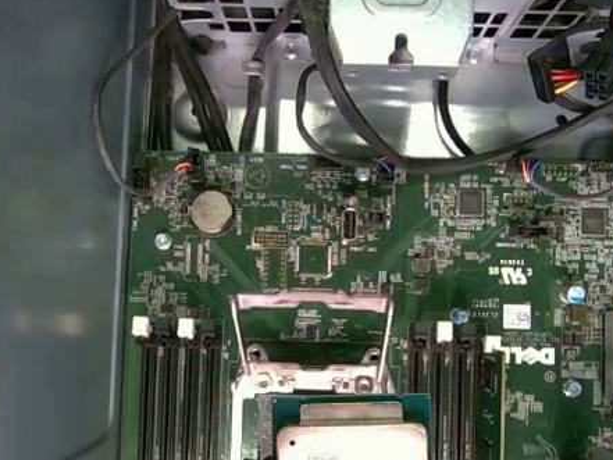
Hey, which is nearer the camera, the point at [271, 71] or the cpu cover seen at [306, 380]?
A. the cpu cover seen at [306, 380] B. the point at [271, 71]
A
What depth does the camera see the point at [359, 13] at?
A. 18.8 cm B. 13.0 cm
A
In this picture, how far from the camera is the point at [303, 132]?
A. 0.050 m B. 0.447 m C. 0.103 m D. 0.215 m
D
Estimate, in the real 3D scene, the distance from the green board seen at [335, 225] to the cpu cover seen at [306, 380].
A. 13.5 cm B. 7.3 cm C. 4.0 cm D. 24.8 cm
B
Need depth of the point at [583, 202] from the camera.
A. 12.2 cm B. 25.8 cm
B
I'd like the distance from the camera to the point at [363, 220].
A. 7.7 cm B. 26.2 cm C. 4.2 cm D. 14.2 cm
B
